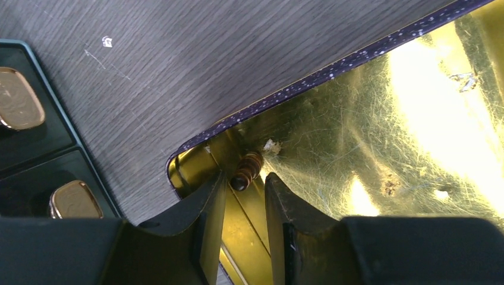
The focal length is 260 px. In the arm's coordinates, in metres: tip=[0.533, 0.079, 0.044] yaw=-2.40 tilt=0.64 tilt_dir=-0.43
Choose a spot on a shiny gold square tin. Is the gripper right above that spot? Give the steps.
Shiny gold square tin: pixel (21, 110)
Spot straight below the gripper: (243, 176)
Gap right in the picture ≈ -0.138 m
Gap up in the picture ≈ 0.037 m
Picture right, in the arm's axes = (cos(yaw), sin(yaw)) = (cos(-2.40), sin(-2.40)) = (-0.737, -0.675)
Picture up, in the arm's axes = (-sin(yaw), cos(yaw)) = (0.675, -0.737)
Move = gap right × picture right + gap up × picture up = -0.138 × (-0.737, -0.675) + 0.037 × (0.675, -0.737) = (0.127, 0.066) m
Goal = tip + move = (0.533, 0.079) + (0.127, 0.066) = (0.660, 0.145) m
Distance to move = √(0.127² + 0.066²) = 0.143 m
Lined up (within 0.02 m)? 0.143 ≥ 0.02, so no
